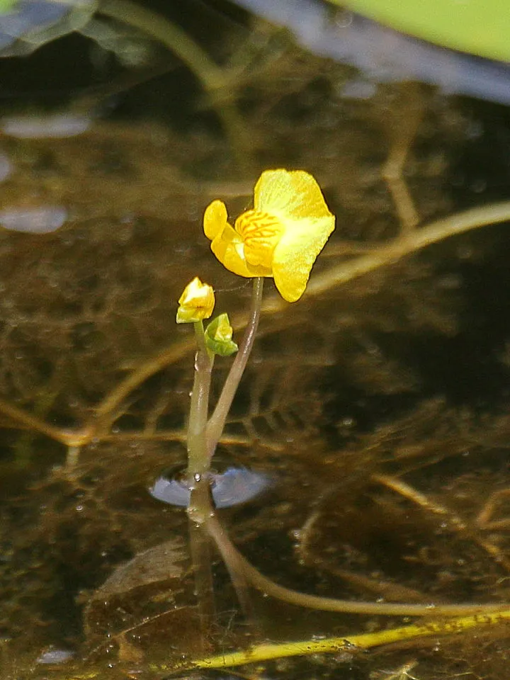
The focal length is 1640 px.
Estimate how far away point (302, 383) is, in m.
0.25
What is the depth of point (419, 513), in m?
0.23
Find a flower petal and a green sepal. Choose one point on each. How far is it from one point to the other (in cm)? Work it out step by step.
Flower petal: pixel (299, 254), depth: about 21.2 cm
Green sepal: pixel (220, 336), depth: about 21.8 cm
Gap across the image: about 1.5 cm
Depth gap = 21.8 - 21.2 = 0.6 cm
Total distance = sqrt(gap across the image^2 + depth gap^2) = sqrt(1.5^2 + 0.6^2) = 1.6 cm
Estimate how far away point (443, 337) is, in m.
0.26
